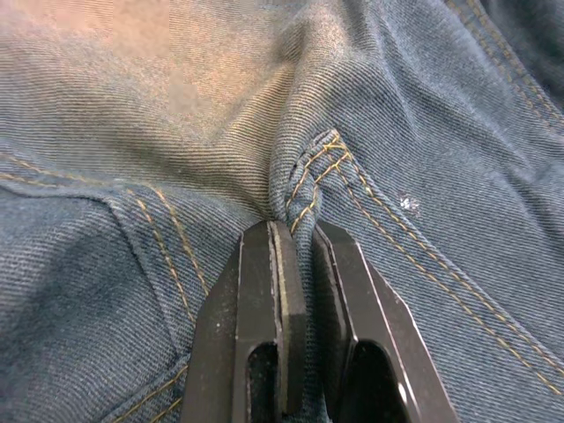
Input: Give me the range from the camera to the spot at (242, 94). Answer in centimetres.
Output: 12 centimetres.
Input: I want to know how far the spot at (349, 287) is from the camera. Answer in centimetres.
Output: Roughly 7 centimetres from the viewpoint.
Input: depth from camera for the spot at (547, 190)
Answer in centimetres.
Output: I'd estimate 12 centimetres.
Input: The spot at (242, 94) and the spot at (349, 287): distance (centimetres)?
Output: 8 centimetres
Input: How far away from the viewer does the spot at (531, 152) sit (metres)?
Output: Roughly 0.13 metres from the viewpoint.
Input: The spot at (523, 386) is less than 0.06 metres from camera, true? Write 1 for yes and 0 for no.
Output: 0
